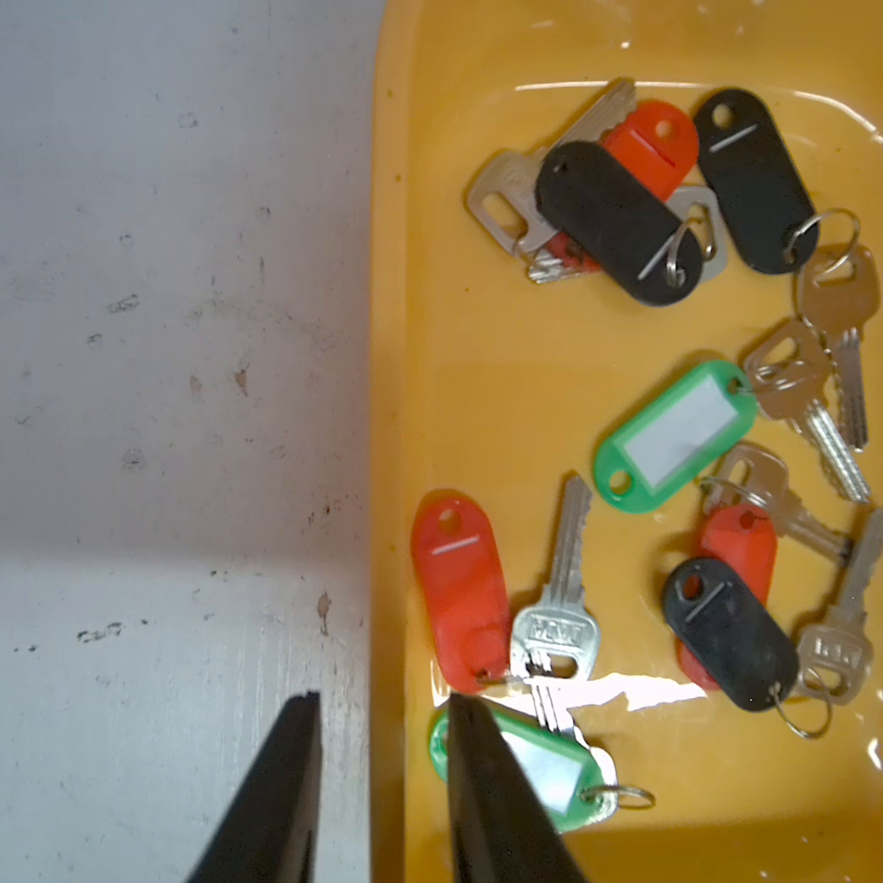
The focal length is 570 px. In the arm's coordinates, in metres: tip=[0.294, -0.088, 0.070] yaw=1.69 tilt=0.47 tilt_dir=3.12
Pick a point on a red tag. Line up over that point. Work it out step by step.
Red tag: pixel (458, 588)
Spot straight below the gripper: (379, 732)
Offset right in the picture ~ 0.025 m
Offset up in the picture ~ 0.007 m
Picture right, in the arm's axes = (cos(yaw), sin(yaw)) = (cos(1.69), sin(1.69)) = (-0.119, 0.993)
Picture up, in the arm's axes = (-sin(yaw), cos(yaw)) = (-0.993, -0.119)
Move = offset right * picture right + offset up * picture up = 0.025 * (-0.119, 0.993) + 0.007 * (-0.993, -0.119) = (-0.010, 0.024) m
New position = tip + move = (0.294, -0.088) + (-0.010, 0.024) = (0.284, -0.064) m
Length of the move = sqrt((-0.010)**2 + 0.024**2) = 0.026 m
Lined up already (within 0.02 m)? 0.026 >= 0.02, so no
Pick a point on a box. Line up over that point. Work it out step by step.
Box: pixel (388, 310)
Spot straight below the gripper: (379, 732)
Offset right in the picture ~ 0.002 m
Offset up in the picture ~ 0.065 m
Picture right, in the arm's axes = (cos(yaw), sin(yaw)) = (cos(1.69), sin(1.69)) = (-0.119, 0.993)
Picture up, in the arm's axes = (-sin(yaw), cos(yaw)) = (-0.993, -0.119)
Move = offset right * picture right + offset up * picture up = 0.002 * (-0.119, 0.993) + 0.065 * (-0.993, -0.119) = (-0.065, -0.006) m
New position = tip + move = (0.294, -0.088) + (-0.065, -0.006) = (0.229, -0.094) m
Length of the move = sqrt((-0.065)**2 + (-0.006)**2) = 0.065 m
Lined up already (within 0.02 m)? 0.065 >= 0.02, so no
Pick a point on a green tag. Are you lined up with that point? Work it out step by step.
Green tag: pixel (551, 773)
Spot straight below the gripper: (379, 732)
Offset right in the picture ~ 0.050 m
Offset up in the picture ~ -0.041 m
Picture right, in the arm's axes = (cos(yaw), sin(yaw)) = (cos(1.69), sin(1.69)) = (-0.119, 0.993)
Picture up, in the arm's axes = (-sin(yaw), cos(yaw)) = (-0.993, -0.119)
Move = offset right * picture right + offset up * picture up = 0.050 * (-0.119, 0.993) + (-0.041) * (-0.993, -0.119) = (0.035, 0.055) m
New position = tip + move = (0.294, -0.088) + (0.035, 0.055) = (0.329, -0.033) m
Length of the move = sqrt(0.035**2 + 0.055**2) = 0.065 m
Lined up (within 0.02 m)? 0.065 >= 0.02, so no
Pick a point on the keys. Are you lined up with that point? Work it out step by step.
Keys: pixel (674, 430)
Spot straight below the gripper: (379, 732)
Offset right in the picture ~ 0.085 m
Offset up in the picture ~ 0.045 m
Picture right, in the arm's axes = (cos(yaw), sin(yaw)) = (cos(1.69), sin(1.69)) = (-0.119, 0.993)
Picture up, in the arm's axes = (-sin(yaw), cos(yaw)) = (-0.993, -0.119)
Move = offset right * picture right + offset up * picture up = 0.085 * (-0.119, 0.993) + 0.045 * (-0.993, -0.119) = (-0.055, 0.079) m
New position = tip + move = (0.294, -0.088) + (-0.055, 0.079) = (0.239, -0.009) m
Length of the move = sqrt((-0.055)**2 + 0.079**2) = 0.096 m
Lined up (within 0.02 m)? 0.096 >= 0.02, so no
